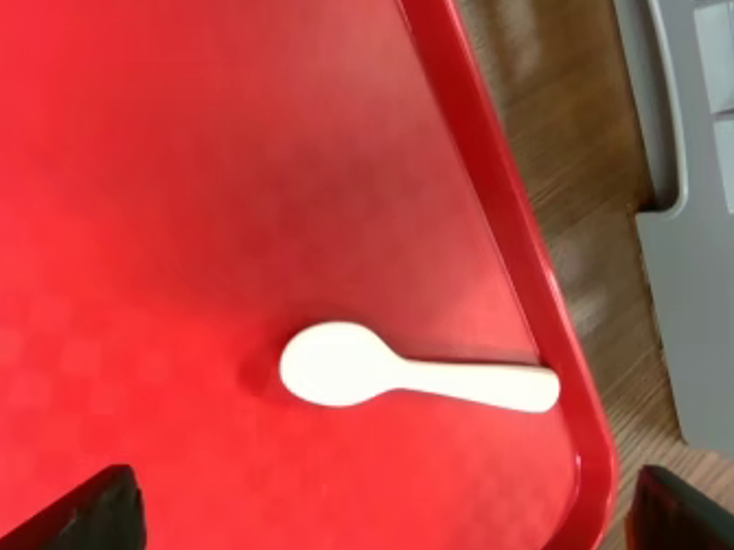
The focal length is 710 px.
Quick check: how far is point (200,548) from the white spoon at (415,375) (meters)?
A straight line from point (200,548) to the white spoon at (415,375) would be 0.107 meters long.

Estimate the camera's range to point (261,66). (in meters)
Looking through the camera, point (261,66) is about 0.255 meters away.

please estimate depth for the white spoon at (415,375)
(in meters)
The distance from the camera to the white spoon at (415,375) comes out to 0.303 meters.

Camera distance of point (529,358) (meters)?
Measured from the camera, point (529,358) is 0.346 meters away.

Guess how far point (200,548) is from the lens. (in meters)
The depth of point (200,548) is 0.270 meters.

